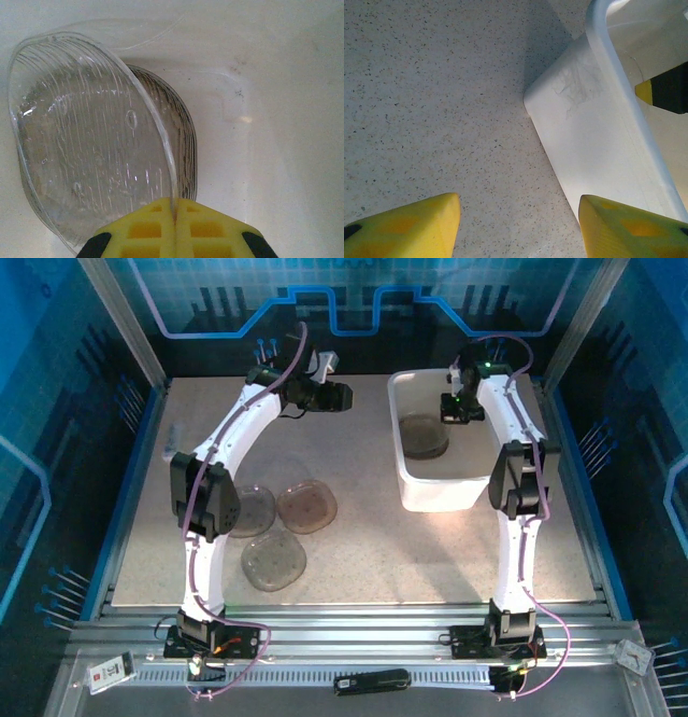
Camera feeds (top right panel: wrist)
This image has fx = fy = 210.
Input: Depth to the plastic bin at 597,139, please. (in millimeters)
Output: 209 mm.
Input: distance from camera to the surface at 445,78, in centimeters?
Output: 28.3 cm.
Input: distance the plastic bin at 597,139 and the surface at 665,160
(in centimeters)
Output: 24.6 cm.
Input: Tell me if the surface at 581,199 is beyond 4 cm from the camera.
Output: Yes.
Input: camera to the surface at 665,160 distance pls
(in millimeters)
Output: 366 mm.
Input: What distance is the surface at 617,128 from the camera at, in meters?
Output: 0.178 m.
